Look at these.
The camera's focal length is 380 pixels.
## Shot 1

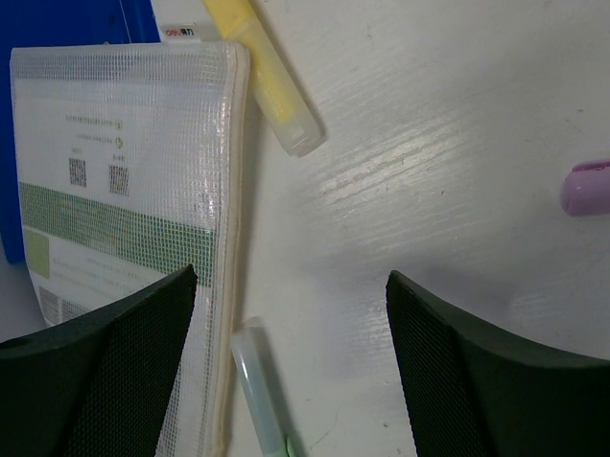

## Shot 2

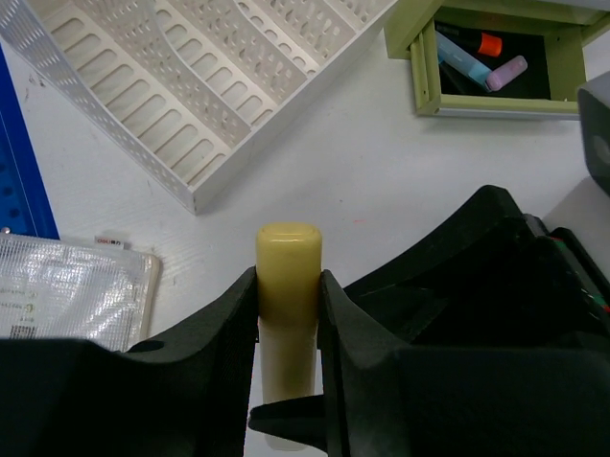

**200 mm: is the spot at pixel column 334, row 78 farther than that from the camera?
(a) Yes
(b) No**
a

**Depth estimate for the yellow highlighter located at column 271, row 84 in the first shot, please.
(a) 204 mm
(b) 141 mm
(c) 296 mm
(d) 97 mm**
a

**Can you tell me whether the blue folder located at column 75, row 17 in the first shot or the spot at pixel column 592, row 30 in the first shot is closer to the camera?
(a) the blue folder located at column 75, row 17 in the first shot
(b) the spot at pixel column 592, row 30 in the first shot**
b

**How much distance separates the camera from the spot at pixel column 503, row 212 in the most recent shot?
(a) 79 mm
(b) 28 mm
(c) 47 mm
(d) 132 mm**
d

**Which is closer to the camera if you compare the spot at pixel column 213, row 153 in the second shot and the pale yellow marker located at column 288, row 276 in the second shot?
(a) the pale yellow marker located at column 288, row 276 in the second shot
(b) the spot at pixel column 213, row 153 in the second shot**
a

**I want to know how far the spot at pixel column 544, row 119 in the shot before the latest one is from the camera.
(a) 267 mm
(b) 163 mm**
b

